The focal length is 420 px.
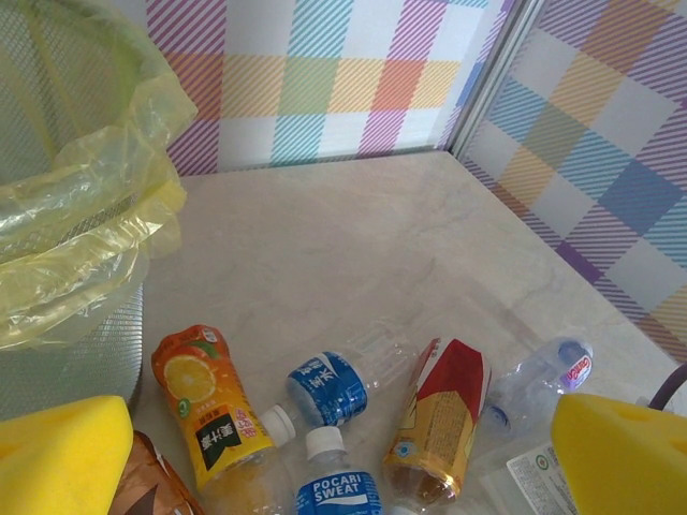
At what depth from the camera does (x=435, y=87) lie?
0.76 meters

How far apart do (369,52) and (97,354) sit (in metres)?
0.57

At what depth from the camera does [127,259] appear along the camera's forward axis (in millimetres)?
181

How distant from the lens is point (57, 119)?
292 mm

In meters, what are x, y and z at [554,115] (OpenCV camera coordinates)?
(0.380, -0.252, 0.732)

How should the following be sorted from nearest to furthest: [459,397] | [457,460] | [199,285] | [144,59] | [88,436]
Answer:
[88,436] → [144,59] → [457,460] → [459,397] → [199,285]

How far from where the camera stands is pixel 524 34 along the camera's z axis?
2.407ft

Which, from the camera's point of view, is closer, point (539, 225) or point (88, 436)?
point (88, 436)

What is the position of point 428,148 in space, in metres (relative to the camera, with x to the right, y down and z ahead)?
(0.190, -0.230, 0.876)

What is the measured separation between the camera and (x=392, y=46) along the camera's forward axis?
0.64 metres

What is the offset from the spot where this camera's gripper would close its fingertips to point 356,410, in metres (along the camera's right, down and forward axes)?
(0.016, 0.097, 0.275)

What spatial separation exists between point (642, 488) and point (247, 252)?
1.590ft

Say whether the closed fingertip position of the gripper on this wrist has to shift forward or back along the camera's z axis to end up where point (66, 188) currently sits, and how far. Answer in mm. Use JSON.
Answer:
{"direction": "forward", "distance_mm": 42}

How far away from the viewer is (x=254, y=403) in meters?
0.39

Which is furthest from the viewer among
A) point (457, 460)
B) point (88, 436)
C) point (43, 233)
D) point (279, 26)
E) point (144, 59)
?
point (279, 26)

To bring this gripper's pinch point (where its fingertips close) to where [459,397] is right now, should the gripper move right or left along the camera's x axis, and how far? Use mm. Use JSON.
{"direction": "right", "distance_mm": 109}

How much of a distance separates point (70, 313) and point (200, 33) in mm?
429

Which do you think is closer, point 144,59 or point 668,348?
point 144,59

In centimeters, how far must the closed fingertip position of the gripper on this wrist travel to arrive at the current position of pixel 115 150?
12.3

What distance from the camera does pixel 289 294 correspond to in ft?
1.62

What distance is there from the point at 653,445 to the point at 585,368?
46.5 centimetres

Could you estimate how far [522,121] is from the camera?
783mm

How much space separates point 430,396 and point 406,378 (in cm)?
8.1

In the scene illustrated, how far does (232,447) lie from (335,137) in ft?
1.77

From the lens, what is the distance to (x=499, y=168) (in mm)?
842

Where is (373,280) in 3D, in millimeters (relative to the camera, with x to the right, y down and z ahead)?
(46, 28, 545)

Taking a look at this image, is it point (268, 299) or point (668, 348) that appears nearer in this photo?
point (268, 299)
